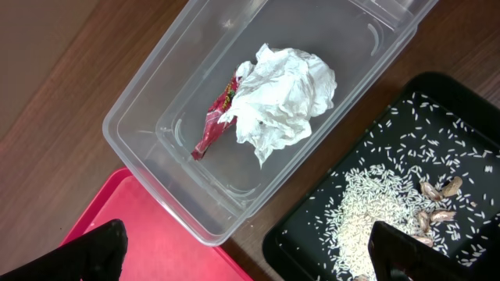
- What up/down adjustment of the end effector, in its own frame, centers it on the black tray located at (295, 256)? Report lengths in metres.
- down: 0.190 m
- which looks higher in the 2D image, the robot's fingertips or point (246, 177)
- point (246, 177)
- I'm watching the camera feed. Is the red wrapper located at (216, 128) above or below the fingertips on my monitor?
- above
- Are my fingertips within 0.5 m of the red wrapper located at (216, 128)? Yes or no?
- yes
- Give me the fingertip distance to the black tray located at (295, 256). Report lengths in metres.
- around 0.251 m
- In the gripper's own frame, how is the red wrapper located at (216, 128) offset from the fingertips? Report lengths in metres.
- left: 0.042 m, down: 0.052 m and forward: 0.233 m
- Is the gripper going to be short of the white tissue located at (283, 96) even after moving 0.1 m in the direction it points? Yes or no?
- yes
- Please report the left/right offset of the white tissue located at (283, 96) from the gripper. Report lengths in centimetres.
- right: 4.0 cm
